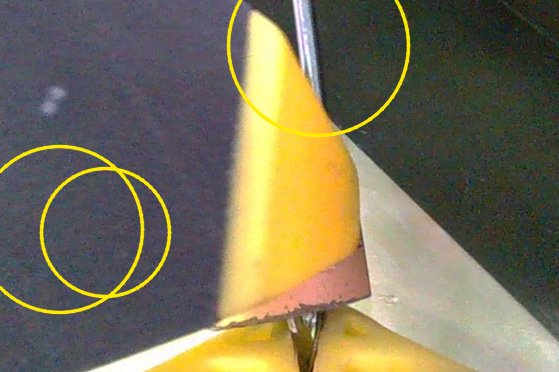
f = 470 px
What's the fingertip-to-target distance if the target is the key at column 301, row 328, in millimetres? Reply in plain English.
I'd put it at 13 millimetres.

